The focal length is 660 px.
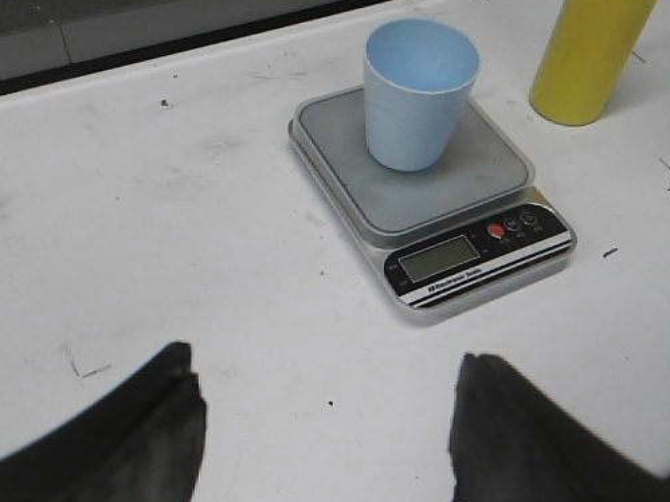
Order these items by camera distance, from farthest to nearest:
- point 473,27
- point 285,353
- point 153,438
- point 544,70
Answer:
point 473,27 → point 544,70 → point 285,353 → point 153,438

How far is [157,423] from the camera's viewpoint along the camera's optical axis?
0.312 ft

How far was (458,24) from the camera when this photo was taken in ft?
2.14

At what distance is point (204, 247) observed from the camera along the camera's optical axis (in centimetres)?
46.6

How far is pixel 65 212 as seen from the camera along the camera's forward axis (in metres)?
0.48

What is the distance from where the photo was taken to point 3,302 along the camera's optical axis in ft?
1.41

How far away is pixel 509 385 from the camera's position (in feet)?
0.33

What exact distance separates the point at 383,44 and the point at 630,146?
25.3 cm

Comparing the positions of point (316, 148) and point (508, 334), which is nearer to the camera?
point (508, 334)

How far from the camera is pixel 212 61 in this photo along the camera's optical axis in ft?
1.94

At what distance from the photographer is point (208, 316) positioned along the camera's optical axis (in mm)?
432

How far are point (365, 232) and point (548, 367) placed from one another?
146mm

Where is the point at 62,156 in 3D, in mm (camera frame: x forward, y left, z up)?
(511, 210, 73)

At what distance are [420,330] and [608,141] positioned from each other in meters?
0.26

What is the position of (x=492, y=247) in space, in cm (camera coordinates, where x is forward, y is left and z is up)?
(45.4, -10.8, 0.2)

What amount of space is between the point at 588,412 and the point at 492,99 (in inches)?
11.58

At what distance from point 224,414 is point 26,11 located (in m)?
0.34

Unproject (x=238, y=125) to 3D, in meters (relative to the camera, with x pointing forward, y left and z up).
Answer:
(0.544, 0.080, 0.104)

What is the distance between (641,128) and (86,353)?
1.575ft

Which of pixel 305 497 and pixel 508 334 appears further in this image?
pixel 508 334

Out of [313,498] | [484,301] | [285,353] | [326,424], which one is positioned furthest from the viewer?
[484,301]

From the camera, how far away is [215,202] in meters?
0.49
